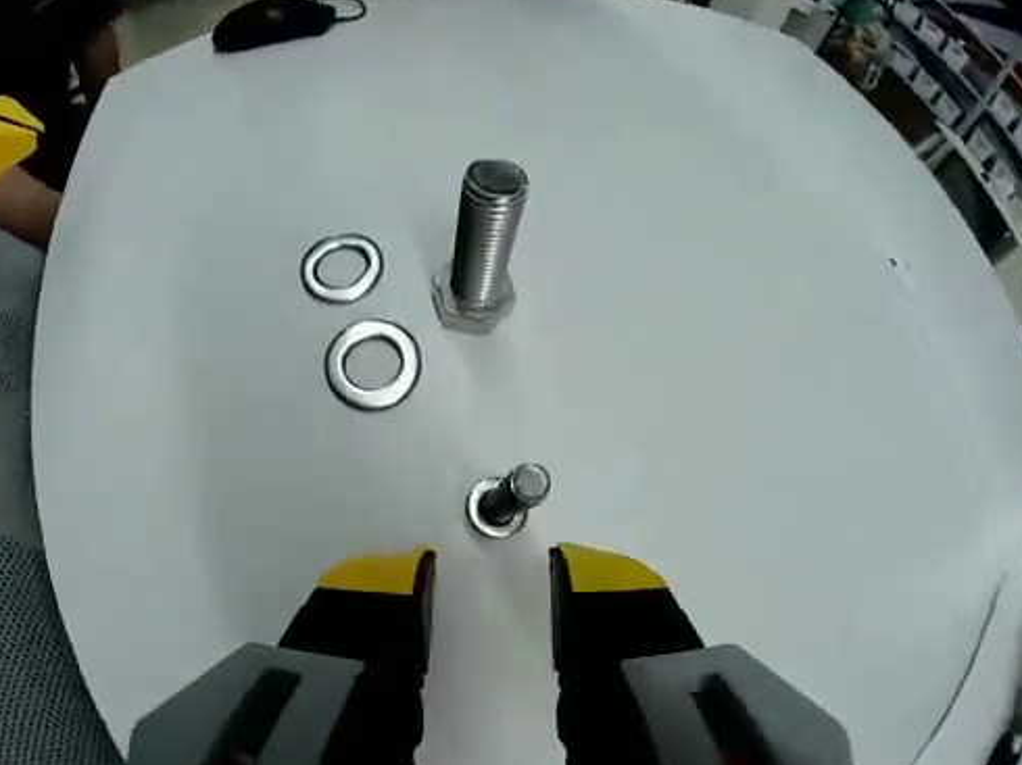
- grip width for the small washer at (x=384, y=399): 0.04 m
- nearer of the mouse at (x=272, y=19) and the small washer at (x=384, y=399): the small washer
